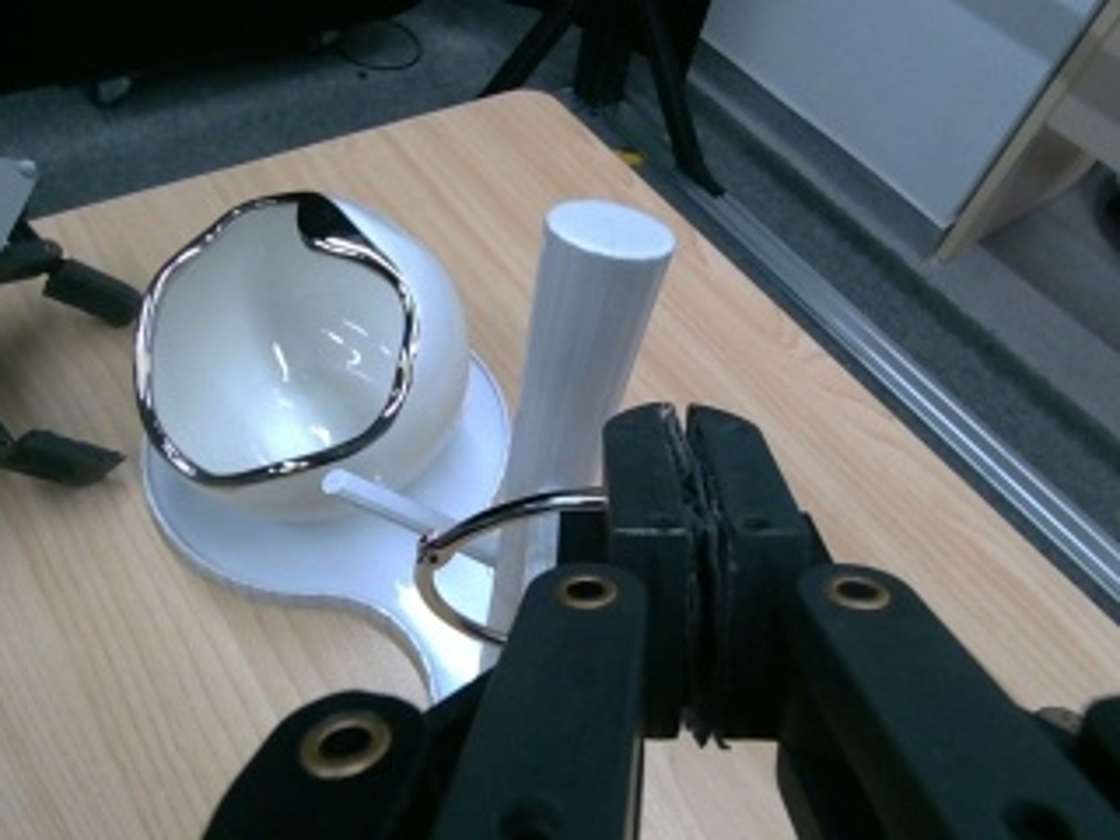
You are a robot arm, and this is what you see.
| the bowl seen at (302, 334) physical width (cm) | 13.2 |
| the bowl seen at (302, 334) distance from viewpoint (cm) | 35.7 |
